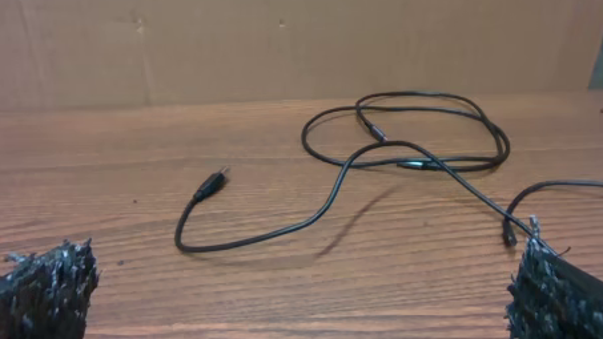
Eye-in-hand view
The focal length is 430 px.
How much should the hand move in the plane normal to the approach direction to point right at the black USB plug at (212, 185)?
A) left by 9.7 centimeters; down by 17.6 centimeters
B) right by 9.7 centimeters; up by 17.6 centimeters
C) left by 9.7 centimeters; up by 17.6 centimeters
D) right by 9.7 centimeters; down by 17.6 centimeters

A

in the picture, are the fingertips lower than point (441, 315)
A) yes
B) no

B

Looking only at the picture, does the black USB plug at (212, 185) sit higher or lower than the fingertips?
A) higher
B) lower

A

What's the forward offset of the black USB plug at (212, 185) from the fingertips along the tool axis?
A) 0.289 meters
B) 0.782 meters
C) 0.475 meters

A

